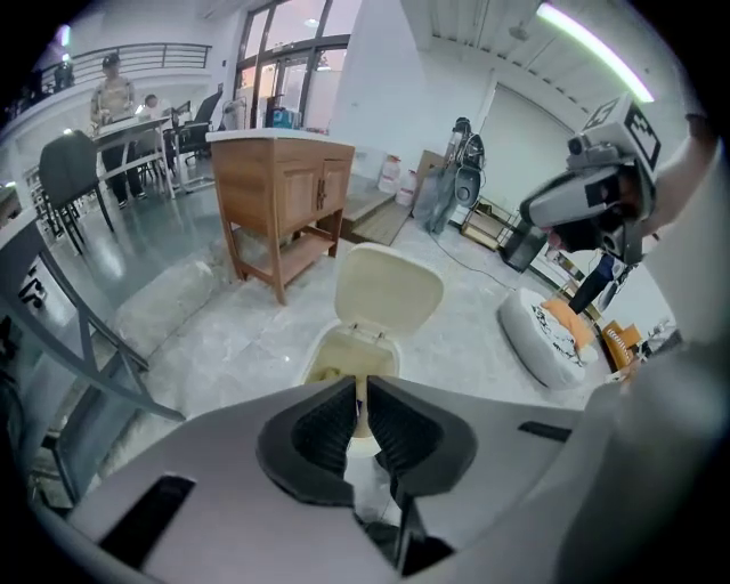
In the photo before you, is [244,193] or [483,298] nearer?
[244,193]

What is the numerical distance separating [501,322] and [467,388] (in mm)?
787

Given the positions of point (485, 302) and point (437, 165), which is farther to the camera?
point (437, 165)

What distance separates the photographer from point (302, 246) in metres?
1.06

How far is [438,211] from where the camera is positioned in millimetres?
1981

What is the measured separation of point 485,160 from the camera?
1.37 meters

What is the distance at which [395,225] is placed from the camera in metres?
1.77

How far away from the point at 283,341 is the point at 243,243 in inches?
23.56

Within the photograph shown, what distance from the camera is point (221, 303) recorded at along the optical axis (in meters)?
0.79

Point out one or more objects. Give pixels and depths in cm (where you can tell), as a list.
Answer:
- bin [342, 356]
- wooden cabinet [278, 189]: 49.8 cm

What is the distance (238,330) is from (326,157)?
0.88 metres

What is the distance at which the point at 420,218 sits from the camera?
235.3 centimetres

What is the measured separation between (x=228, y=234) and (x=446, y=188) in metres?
2.16

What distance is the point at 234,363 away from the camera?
2.018ft

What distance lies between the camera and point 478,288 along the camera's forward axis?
1.46 meters

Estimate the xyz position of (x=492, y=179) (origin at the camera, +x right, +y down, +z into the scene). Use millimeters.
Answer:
(2083, -1829, 2044)

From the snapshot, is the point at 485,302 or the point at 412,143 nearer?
the point at 485,302

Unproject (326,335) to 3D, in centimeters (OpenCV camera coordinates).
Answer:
(-8.0, 9.8, 39.3)
